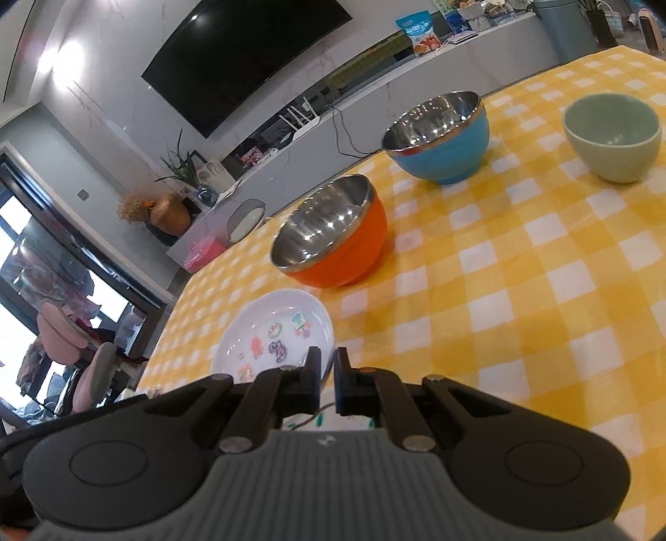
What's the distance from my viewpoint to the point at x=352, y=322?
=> 27.3cm
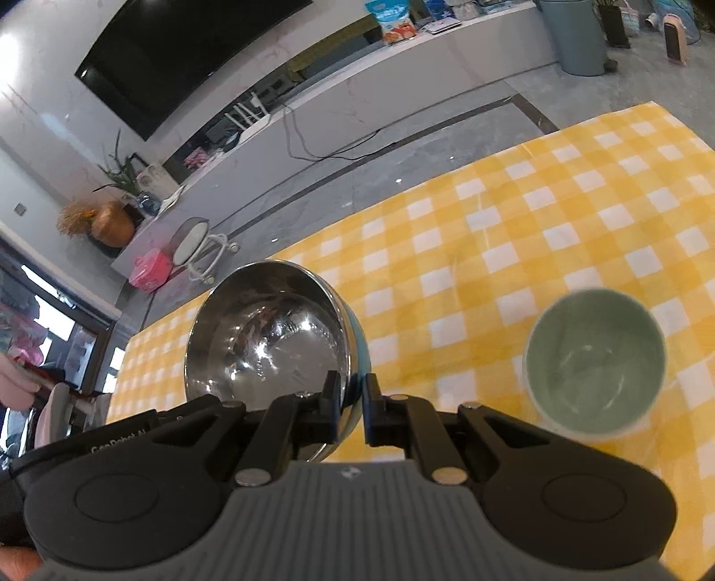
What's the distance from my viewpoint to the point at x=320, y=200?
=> 127.5cm
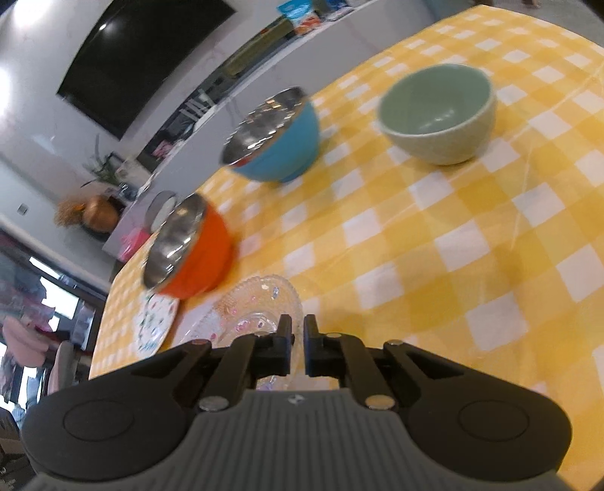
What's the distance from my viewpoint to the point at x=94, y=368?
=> 50.8cm
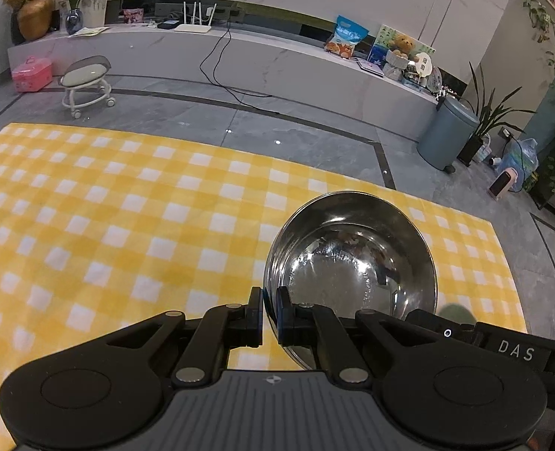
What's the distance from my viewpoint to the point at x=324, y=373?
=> 5.9cm
